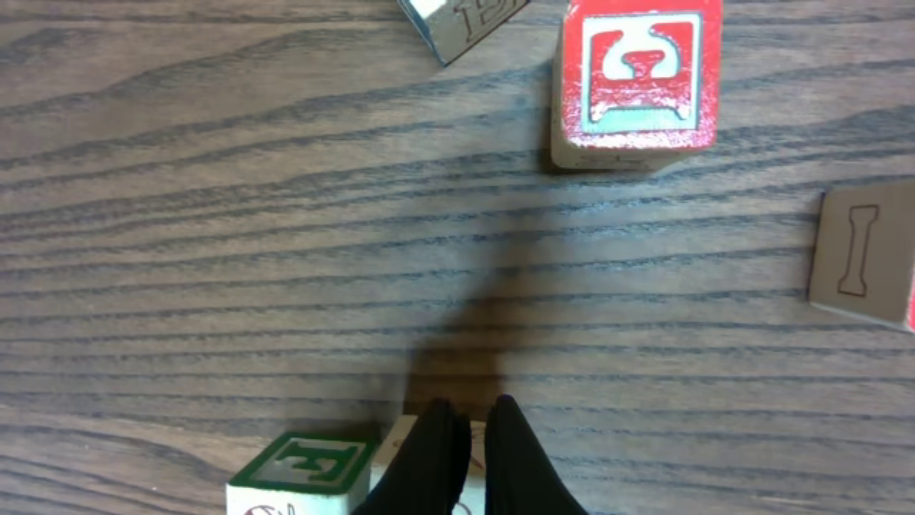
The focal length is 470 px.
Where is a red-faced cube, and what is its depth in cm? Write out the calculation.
Position in the image: (636, 65)
Edge pixels: (555, 84), (716, 84)
Apparent span = 716 - 555 = 161 px
True span ~ 3.0 cm
Distance from the camera = focal length * true span / apparent span = 470 * 3.0 / 161 = 8.8 cm
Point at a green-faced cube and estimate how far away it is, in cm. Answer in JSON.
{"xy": [303, 478], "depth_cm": 11.2}
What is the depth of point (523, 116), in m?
0.123
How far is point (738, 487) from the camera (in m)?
0.122
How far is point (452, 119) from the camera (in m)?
0.126
